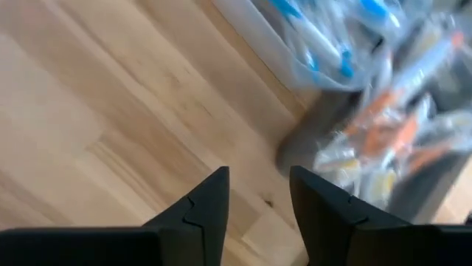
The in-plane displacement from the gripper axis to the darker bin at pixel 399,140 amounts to 129 millimeters right and 24 millimeters down.
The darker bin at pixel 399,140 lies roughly 163 millimeters from the fingertips.
